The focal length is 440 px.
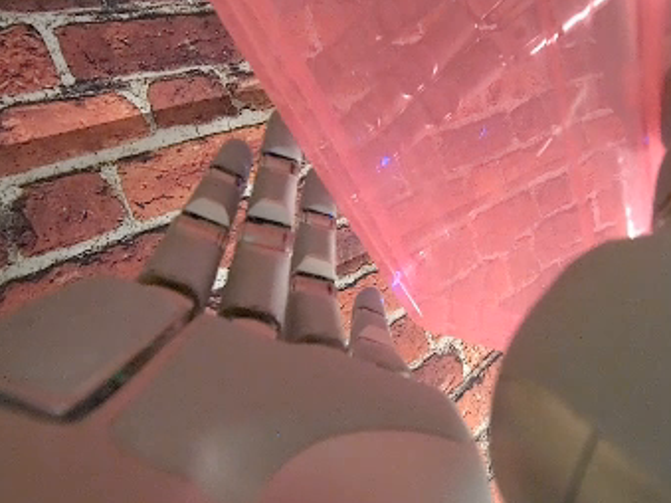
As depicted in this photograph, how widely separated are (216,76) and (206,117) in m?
0.051

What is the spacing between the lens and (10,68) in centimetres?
41.9

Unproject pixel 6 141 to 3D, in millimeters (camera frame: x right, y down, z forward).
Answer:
(-283, -89, 418)

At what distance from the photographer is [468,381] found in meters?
0.618

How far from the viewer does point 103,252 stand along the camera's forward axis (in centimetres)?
43.0

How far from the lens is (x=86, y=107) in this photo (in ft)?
1.456

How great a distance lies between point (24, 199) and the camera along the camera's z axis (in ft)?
1.362

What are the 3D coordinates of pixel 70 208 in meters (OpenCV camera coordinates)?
(-0.235, -0.036, 0.426)

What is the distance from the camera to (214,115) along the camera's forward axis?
492 mm

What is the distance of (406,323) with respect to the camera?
58.1 centimetres

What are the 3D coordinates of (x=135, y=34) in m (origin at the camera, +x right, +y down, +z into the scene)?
(-0.199, -0.204, 0.469)

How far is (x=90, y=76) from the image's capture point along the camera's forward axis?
0.447m

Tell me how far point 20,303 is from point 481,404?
21.77 inches

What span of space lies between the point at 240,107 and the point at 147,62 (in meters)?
0.097

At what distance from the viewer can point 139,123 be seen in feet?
1.514
